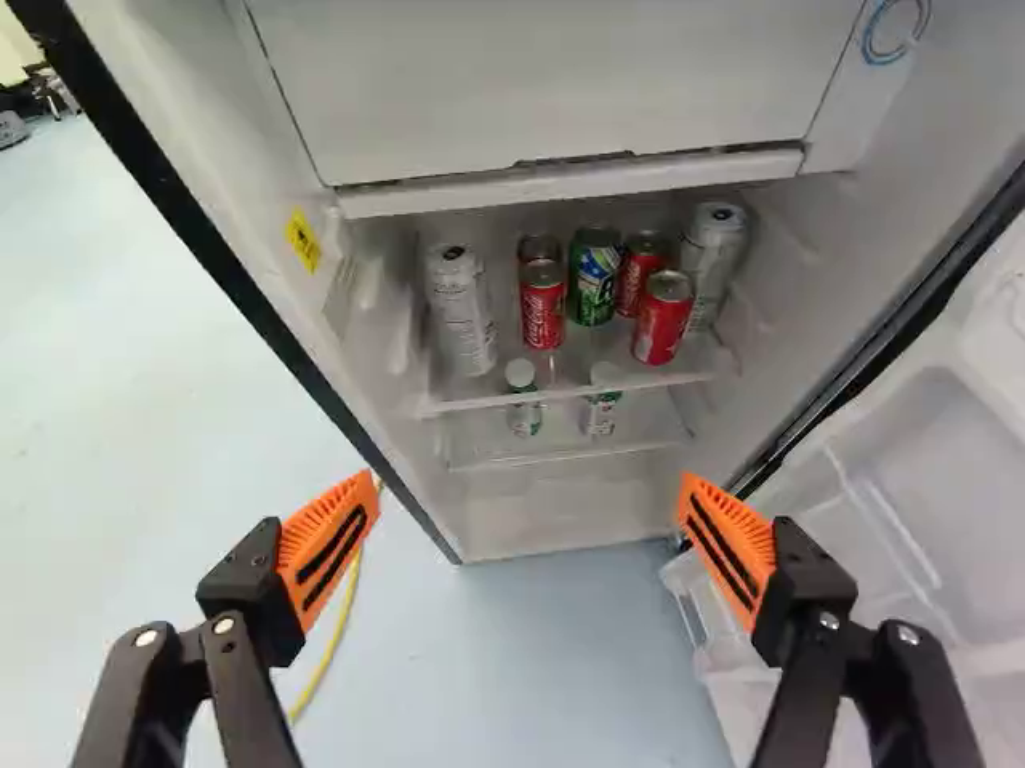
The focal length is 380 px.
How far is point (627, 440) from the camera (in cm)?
62.2
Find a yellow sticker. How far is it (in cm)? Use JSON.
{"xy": [300, 236], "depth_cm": 23.4}
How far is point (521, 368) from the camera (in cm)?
52.8
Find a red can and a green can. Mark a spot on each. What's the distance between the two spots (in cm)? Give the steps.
Red can: pixel (667, 303), depth ≈ 40.3 cm
Green can: pixel (596, 256), depth ≈ 43.4 cm
Difference in the image plane ≈ 9.2 cm
Depth difference = 43.4 - 40.3 = 3.1 cm
Total distance = sqrt(difference in the image plane^2 + depth difference^2) = sqrt(9.2^2 + 3.1^2) = 9.7 cm
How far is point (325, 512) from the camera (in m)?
0.144
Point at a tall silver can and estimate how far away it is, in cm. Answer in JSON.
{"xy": [457, 280], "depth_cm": 36.5}
